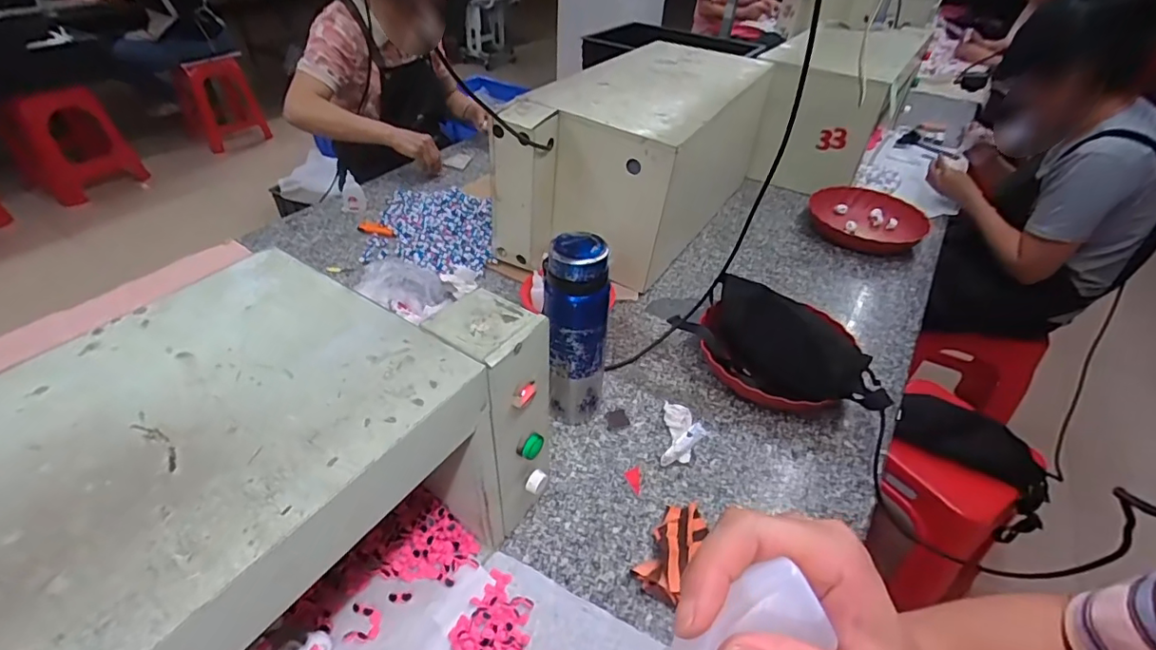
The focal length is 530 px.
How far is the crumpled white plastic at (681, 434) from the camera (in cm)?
73.8
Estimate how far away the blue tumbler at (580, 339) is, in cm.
68.9
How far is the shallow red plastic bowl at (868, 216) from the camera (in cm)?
118.6
